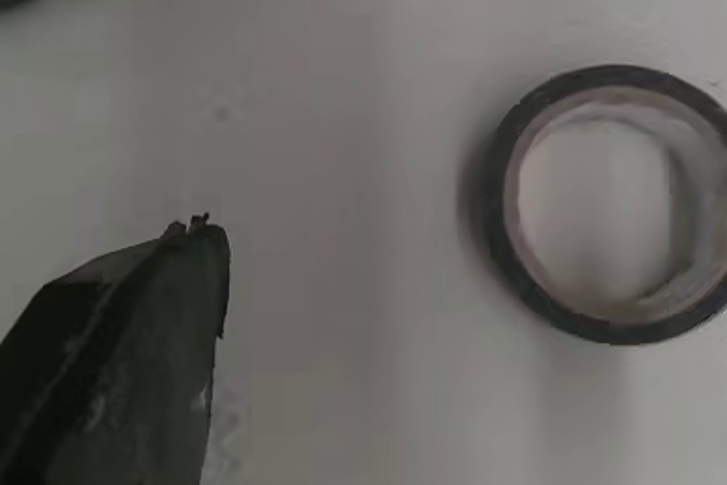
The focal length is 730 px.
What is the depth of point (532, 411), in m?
0.133
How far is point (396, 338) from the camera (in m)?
0.135
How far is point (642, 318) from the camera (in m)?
0.126
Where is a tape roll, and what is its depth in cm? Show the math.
Position in the image: (705, 146)
Opposite edges: (577, 334), (656, 71)
Apparent span = √((656 − 577)² + (334 − 71)²) = 275 px
True span ≈ 4.9 cm
Distance from the camera = focal length × true span ÷ apparent span = 730 × 4.9 ÷ 275 = 13.0 cm
